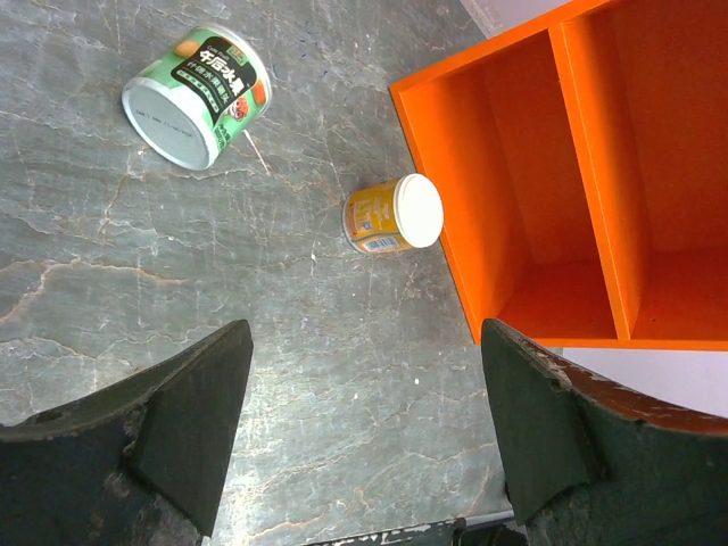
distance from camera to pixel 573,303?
About 57.8 cm from the camera.

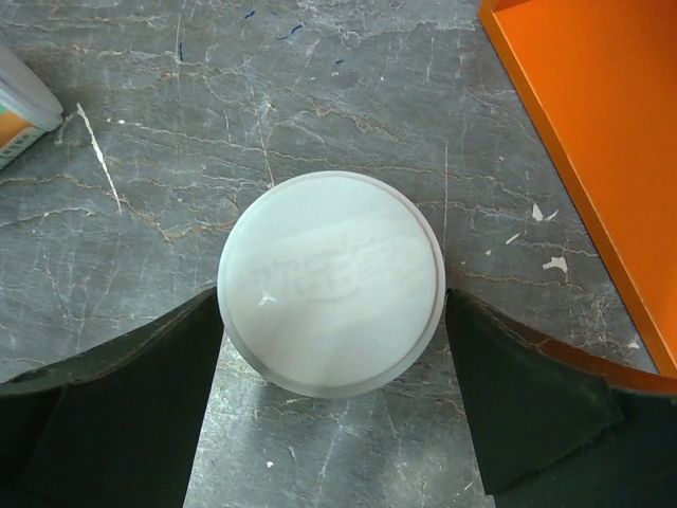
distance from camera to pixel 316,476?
About 17.3 cm from the camera.

